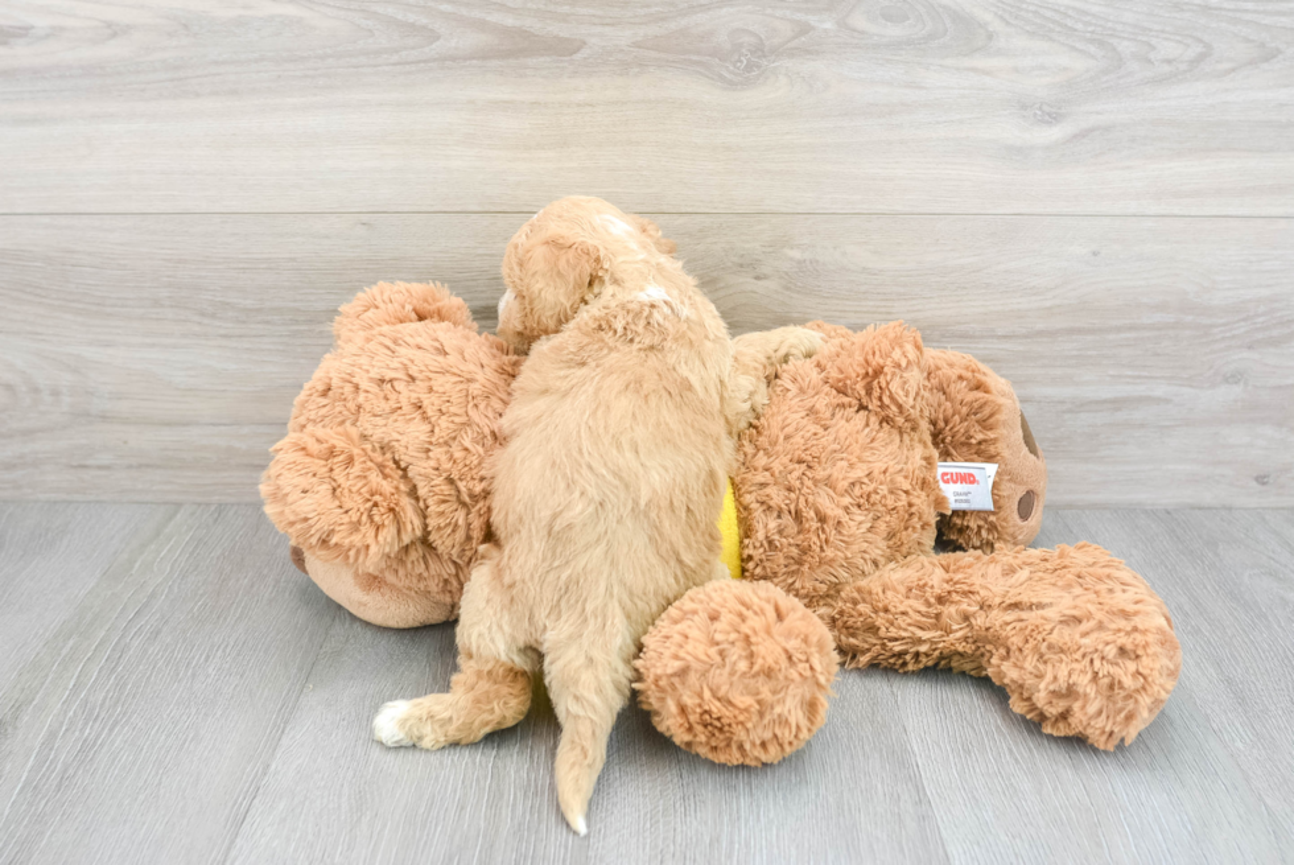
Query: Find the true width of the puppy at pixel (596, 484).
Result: About 109 mm, judging by the image.
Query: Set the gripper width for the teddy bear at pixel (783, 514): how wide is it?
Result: 229 mm wide.
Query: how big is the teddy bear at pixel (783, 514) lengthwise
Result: Looks like 470 mm.
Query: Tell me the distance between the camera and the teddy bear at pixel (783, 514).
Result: The camera is 611 mm from the teddy bear at pixel (783, 514).
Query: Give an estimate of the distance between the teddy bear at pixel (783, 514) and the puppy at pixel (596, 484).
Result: Close to 121 mm.
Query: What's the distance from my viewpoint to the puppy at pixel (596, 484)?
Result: 541 mm or so.
